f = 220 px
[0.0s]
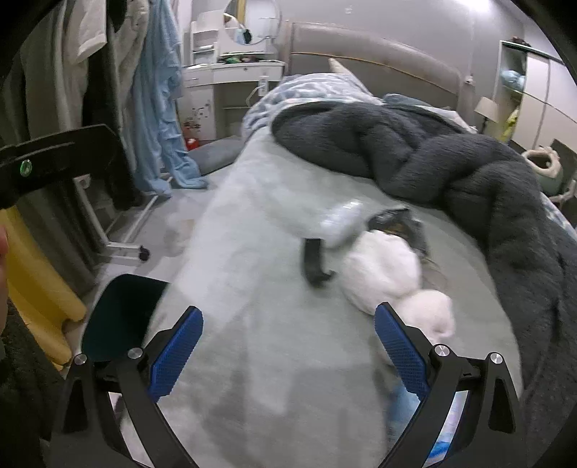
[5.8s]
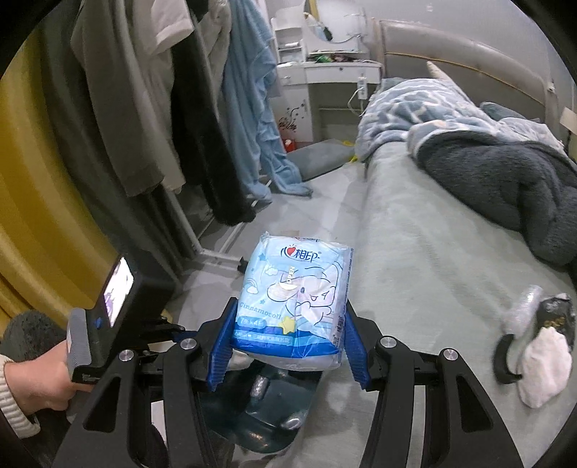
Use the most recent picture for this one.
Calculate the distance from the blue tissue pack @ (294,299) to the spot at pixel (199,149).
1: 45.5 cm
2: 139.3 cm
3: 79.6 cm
1
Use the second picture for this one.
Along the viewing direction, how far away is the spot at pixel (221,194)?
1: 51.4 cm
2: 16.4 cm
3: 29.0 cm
1
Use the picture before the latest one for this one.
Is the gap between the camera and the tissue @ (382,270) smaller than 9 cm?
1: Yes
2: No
2
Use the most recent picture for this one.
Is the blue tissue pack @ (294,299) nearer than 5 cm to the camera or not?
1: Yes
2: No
2
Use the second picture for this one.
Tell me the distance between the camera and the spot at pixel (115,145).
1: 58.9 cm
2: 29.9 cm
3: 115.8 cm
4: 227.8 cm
2
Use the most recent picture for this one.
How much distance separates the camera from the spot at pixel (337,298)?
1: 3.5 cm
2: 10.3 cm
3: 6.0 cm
2
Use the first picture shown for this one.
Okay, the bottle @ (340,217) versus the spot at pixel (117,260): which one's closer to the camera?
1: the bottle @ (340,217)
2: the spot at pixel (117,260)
1
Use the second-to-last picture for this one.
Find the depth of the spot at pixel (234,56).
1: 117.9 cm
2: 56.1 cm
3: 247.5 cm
1
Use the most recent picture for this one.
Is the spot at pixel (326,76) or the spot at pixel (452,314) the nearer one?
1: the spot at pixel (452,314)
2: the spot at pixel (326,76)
1
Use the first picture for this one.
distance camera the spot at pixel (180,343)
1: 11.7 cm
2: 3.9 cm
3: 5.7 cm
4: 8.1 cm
4
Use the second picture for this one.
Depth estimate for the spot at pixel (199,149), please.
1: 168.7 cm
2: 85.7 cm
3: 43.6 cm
3
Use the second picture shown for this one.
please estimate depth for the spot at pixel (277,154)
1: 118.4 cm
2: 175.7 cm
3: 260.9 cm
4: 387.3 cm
1
